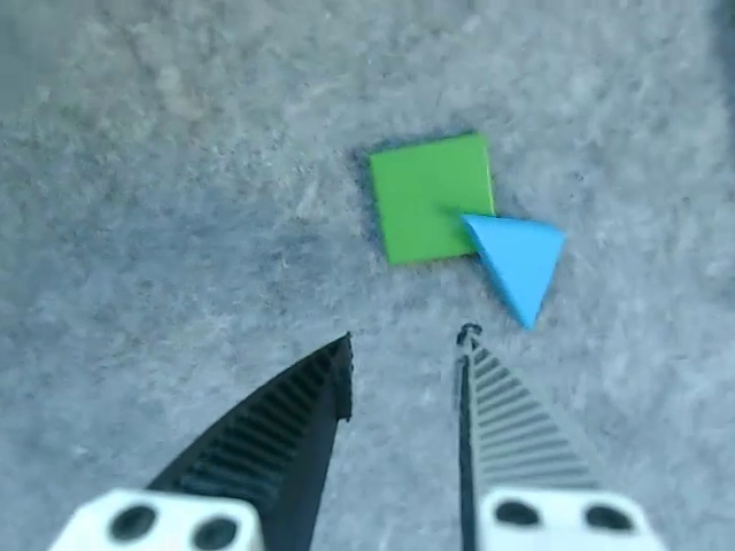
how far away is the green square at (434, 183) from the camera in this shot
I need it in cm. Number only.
15.6
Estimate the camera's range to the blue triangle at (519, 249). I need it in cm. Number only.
15.5
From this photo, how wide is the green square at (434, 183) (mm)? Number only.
34
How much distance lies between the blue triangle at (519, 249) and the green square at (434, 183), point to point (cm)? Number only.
3.2
